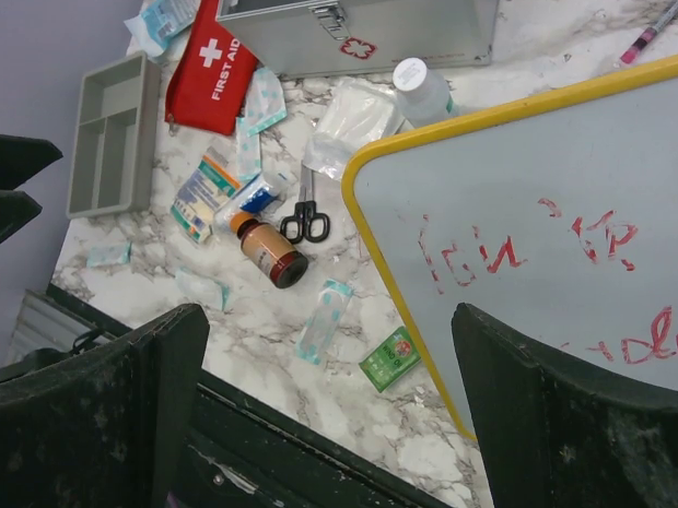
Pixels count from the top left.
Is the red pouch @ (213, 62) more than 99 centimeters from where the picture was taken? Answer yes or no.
no
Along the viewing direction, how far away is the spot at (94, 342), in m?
0.614 meters
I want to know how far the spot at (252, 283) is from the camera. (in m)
0.507 meters
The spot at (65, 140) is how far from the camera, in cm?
69.1 centimeters
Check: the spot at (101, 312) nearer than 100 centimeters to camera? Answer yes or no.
yes
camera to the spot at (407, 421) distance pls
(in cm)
40.0 centimeters
